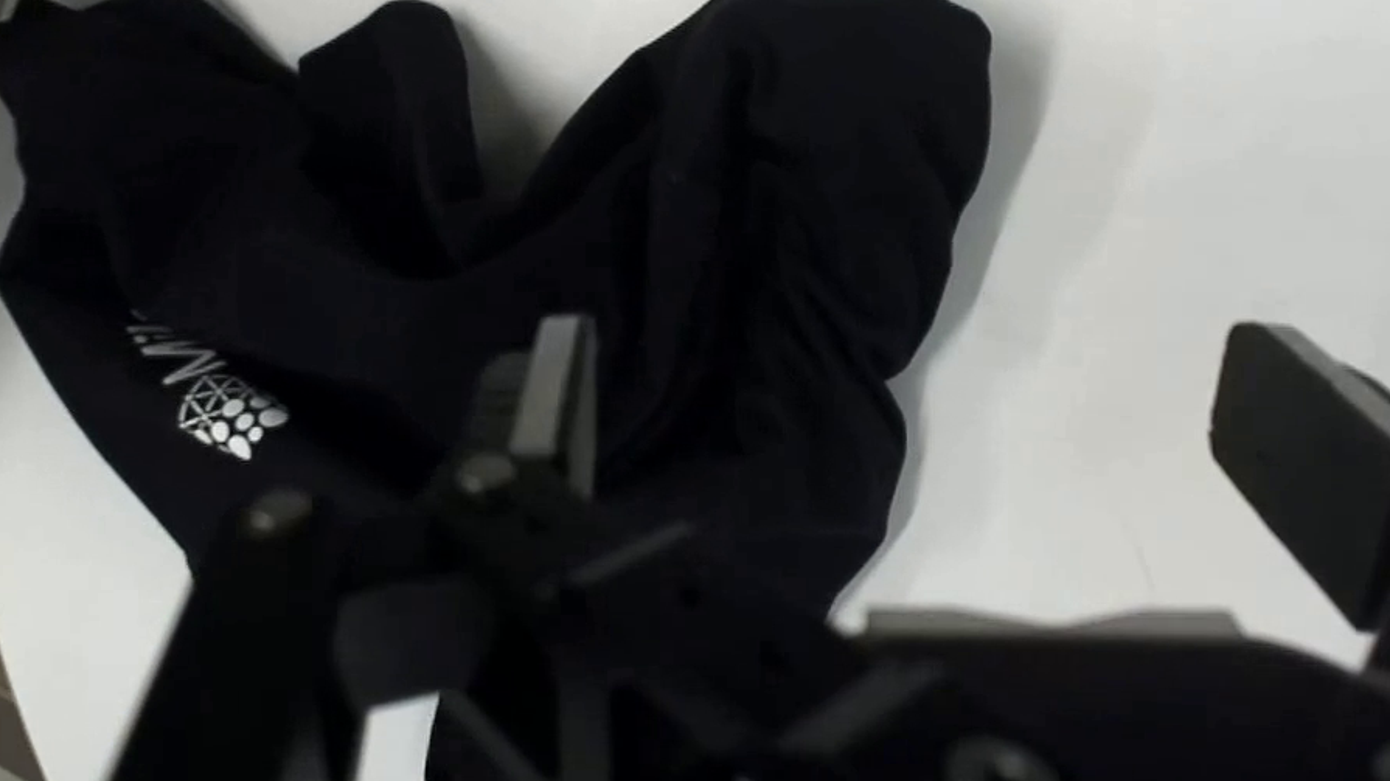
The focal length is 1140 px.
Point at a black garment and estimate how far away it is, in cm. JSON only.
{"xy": [260, 211], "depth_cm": 36.1}
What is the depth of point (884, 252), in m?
0.365
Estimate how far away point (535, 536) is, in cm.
10.7
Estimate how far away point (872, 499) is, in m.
0.395
